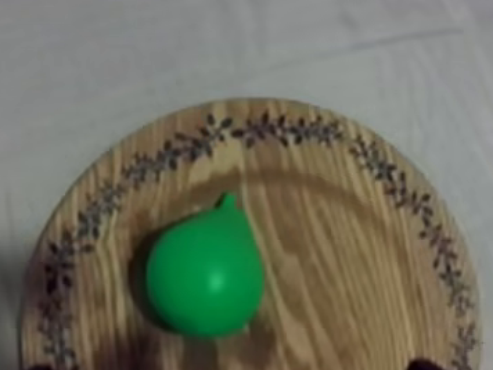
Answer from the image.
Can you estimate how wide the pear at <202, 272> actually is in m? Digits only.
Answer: 0.073
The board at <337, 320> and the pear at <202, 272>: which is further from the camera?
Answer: board
